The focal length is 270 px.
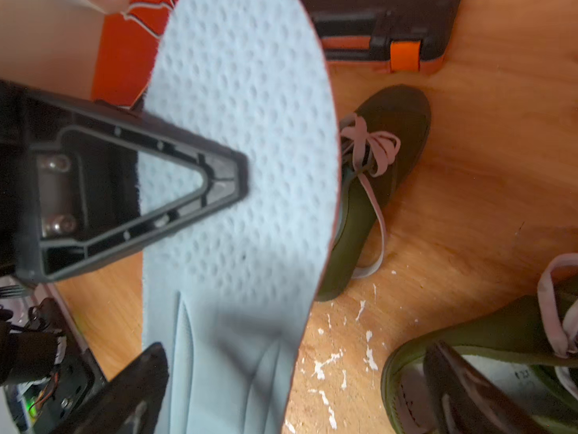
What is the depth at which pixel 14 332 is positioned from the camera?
409mm

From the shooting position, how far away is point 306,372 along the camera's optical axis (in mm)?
292

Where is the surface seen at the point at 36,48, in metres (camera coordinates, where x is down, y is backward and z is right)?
(-0.061, -0.102, -0.097)

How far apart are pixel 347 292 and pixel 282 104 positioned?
0.820 ft

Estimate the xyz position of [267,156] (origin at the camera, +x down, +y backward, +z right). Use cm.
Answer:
(-2.0, -9.3, -0.7)

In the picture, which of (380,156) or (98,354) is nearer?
(380,156)

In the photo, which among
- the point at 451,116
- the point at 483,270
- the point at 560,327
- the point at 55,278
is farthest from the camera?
the point at 451,116

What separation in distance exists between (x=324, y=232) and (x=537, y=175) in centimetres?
30.3

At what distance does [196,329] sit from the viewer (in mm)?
117

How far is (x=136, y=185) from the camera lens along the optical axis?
0.120 meters

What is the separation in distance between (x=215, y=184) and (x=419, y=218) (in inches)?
10.28

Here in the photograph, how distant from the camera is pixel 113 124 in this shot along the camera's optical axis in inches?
4.19

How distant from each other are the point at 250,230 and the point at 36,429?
540 mm

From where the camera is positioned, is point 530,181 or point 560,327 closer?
point 560,327

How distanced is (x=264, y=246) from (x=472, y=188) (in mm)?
280

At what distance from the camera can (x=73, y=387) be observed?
1.312ft

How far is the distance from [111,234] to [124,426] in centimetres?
6.1

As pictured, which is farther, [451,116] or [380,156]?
[451,116]

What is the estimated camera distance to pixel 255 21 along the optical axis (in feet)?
0.288

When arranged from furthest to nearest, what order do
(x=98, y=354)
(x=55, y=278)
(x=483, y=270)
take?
(x=98, y=354)
(x=483, y=270)
(x=55, y=278)

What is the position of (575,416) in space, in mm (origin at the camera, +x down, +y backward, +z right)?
(115, -164, 179)

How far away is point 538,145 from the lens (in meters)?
0.269

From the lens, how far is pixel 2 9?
92mm
